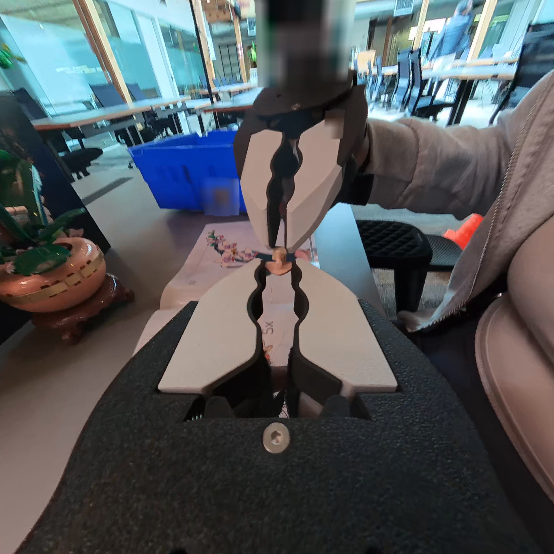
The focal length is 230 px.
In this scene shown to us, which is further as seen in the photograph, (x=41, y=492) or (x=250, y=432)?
(x=41, y=492)

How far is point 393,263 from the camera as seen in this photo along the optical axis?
1.166ft

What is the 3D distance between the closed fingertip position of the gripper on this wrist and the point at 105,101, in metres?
4.063

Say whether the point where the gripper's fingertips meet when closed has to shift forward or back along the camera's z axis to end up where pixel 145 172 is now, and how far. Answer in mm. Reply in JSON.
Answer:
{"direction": "forward", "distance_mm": 240}

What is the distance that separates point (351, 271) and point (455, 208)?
0.149m

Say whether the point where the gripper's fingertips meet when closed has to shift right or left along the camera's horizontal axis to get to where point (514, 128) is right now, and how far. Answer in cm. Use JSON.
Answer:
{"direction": "right", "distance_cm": 24.3}

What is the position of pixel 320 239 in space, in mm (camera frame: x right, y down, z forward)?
(61, -54, 329)

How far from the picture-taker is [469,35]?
4075 mm

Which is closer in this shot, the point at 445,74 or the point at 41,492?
the point at 41,492

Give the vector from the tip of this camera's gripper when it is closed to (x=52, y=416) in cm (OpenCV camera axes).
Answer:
(-16.7, 11.2, 2.8)

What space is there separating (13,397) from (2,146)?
9.37 inches

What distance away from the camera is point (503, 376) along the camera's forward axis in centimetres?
18.1

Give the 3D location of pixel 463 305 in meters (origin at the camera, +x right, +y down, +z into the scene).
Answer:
(0.197, 0.031, 0.246)

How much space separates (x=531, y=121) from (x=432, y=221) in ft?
5.789

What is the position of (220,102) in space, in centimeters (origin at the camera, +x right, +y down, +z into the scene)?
(-42.1, -131.0, 174.3)

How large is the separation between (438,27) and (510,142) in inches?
268.21

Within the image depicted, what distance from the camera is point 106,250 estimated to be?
35.6 cm

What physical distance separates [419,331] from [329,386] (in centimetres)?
29.3

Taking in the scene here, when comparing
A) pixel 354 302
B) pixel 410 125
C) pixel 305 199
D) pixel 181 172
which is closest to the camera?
pixel 354 302

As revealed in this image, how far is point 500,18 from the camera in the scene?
13.476ft

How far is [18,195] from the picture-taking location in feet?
0.687

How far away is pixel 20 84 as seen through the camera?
3.383m

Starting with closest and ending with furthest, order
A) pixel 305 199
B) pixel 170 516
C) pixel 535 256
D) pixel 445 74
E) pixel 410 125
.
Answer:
pixel 170 516
pixel 305 199
pixel 535 256
pixel 410 125
pixel 445 74

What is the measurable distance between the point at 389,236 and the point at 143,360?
1.287ft

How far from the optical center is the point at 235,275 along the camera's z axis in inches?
4.38

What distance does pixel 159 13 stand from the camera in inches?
189.85

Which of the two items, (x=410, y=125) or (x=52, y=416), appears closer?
(x=52, y=416)
